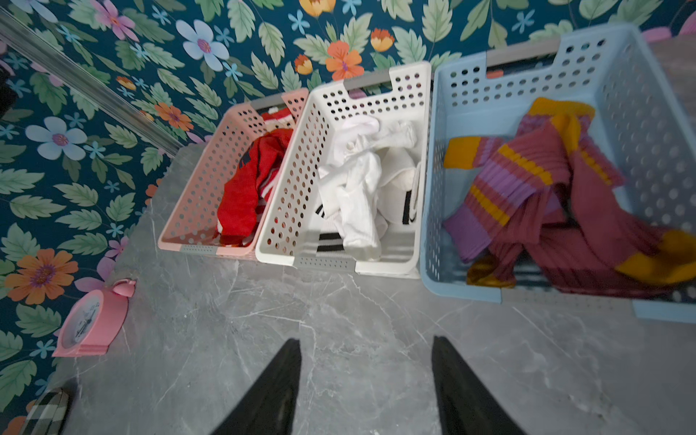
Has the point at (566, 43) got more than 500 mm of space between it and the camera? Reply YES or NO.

NO

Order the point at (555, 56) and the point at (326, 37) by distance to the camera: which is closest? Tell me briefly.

Going with the point at (555, 56).

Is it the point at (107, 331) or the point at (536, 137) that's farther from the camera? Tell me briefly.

The point at (107, 331) is the more distant one.

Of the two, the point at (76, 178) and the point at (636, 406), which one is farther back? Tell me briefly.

It would be the point at (76, 178).

